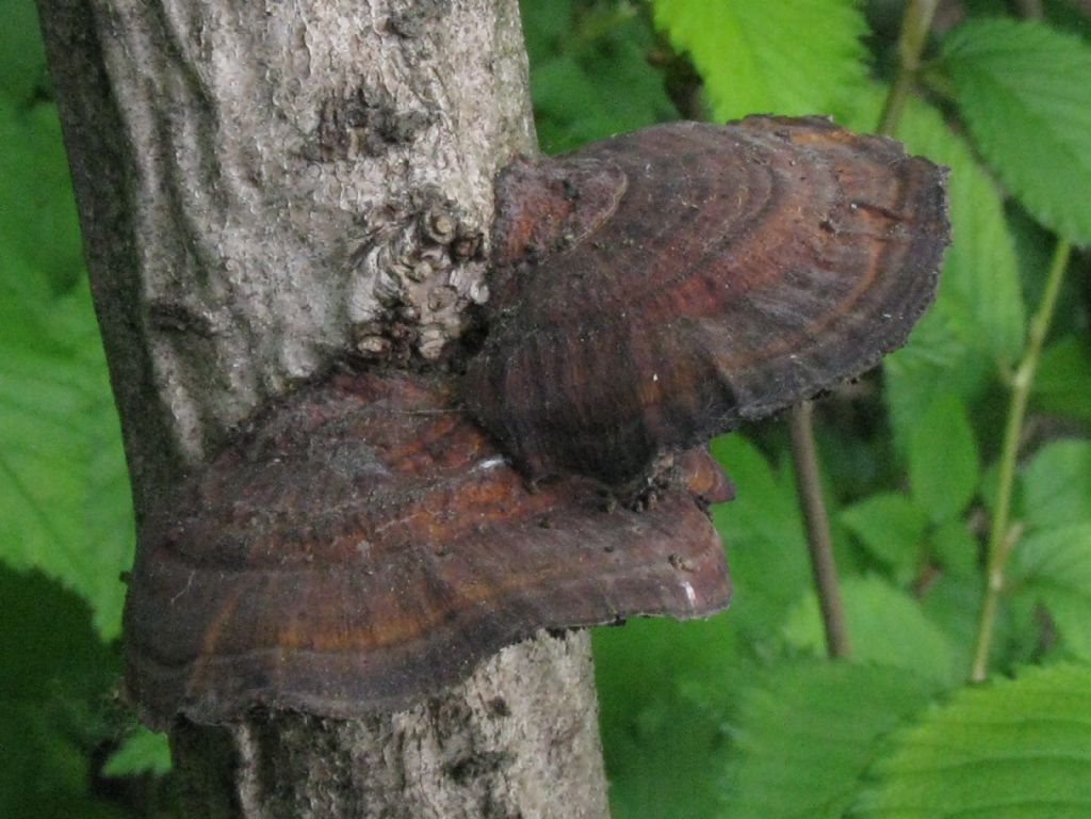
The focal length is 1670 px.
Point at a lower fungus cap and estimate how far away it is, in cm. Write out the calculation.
Location: (387, 557)
Endpoints: (129, 596), (705, 517)
Span in the image = sqrt((705 - 129)^2 + (596 - 517)^2) = 581 px
Physical span: about 10.0 cm
Distance from the camera = focal length * physical span / span in the image = 1670 * 10.0 / 581 = 28.7 cm
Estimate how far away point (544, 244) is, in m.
0.307
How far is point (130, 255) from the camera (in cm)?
30.6
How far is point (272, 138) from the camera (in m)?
0.295
